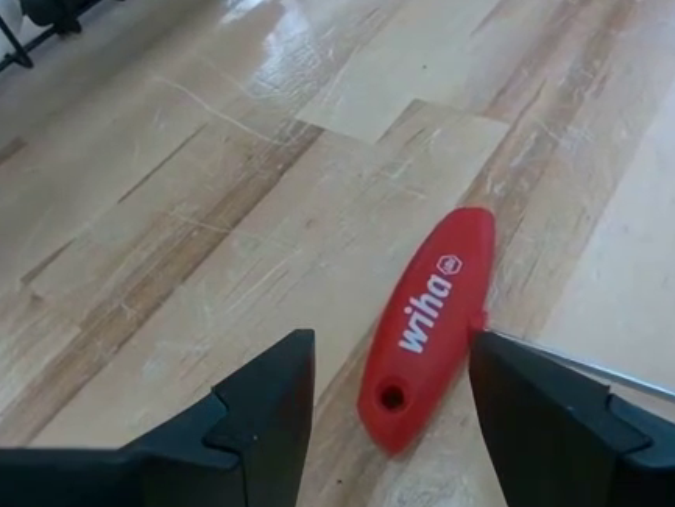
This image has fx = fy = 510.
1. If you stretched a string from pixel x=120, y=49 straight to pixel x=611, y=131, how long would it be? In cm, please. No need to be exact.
Straight line: 26cm.
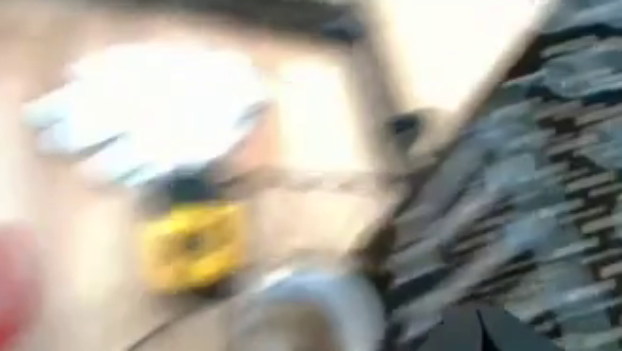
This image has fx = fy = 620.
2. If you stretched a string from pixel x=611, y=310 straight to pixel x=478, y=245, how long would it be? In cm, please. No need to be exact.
Straight line: 10cm.
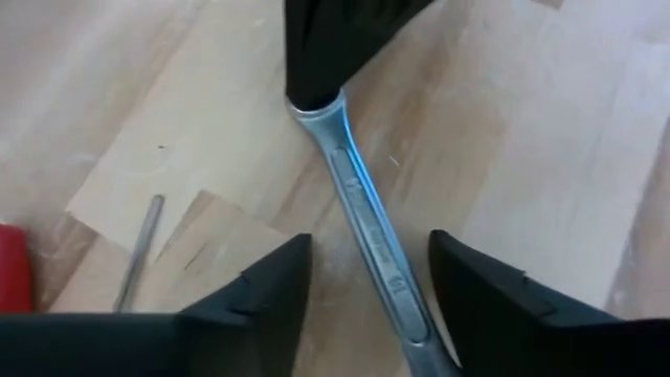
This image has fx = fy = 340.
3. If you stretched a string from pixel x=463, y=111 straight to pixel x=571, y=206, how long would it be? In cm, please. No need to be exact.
Straight line: 4cm.
